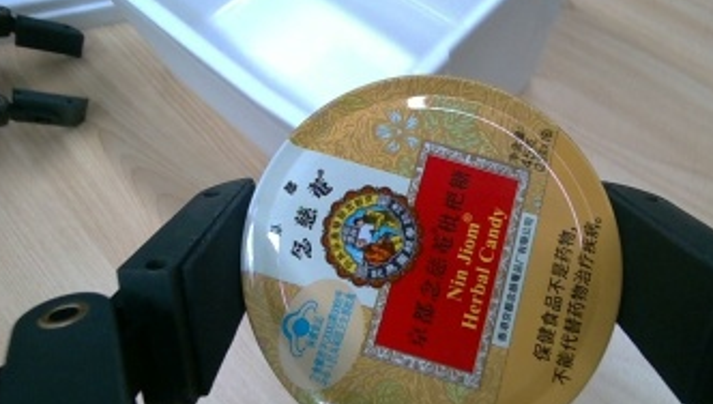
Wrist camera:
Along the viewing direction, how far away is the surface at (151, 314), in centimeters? 7 cm
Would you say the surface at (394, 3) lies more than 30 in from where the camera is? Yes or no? no
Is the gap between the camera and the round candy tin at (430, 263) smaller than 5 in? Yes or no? yes
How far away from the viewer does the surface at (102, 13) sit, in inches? 14 in
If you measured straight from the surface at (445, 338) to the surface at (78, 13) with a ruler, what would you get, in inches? 16 in
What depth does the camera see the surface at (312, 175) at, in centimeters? 9 cm
